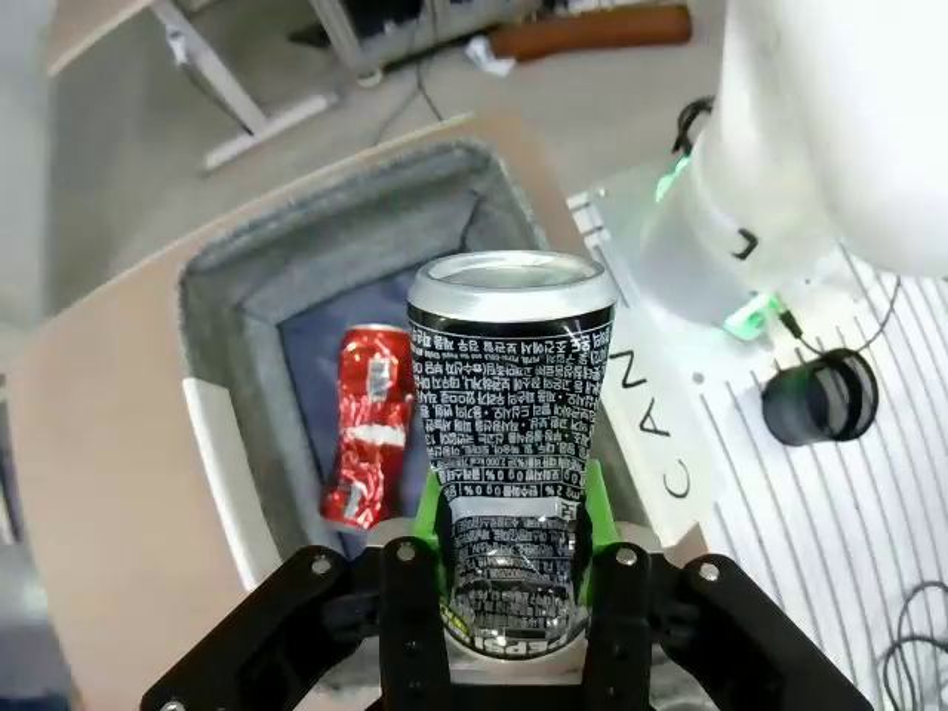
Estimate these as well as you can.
the red can at 371,421 end-to-end length: 13 cm
width of the red can at 371,421: 4 cm
farther one between the printed dark can at 511,430 and the red can at 371,421: the red can
depth of the basket at 224,305: 36 cm
